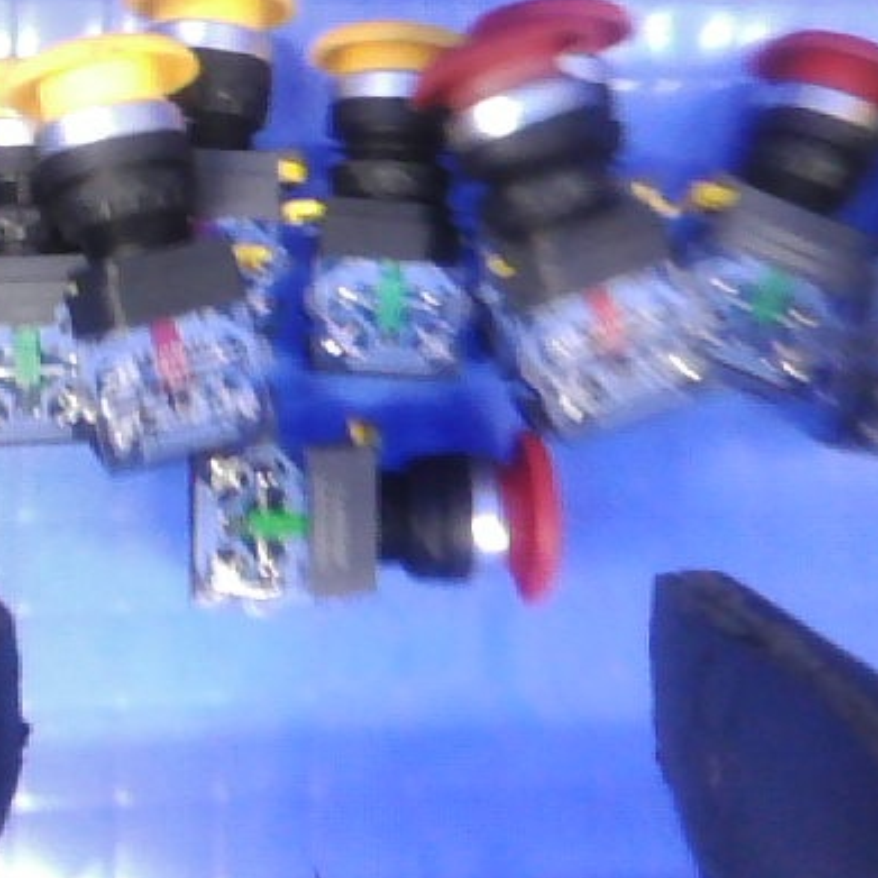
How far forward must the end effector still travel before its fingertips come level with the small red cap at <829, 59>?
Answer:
14.6 centimetres
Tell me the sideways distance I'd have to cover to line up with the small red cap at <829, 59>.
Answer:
right by 10.7 centimetres
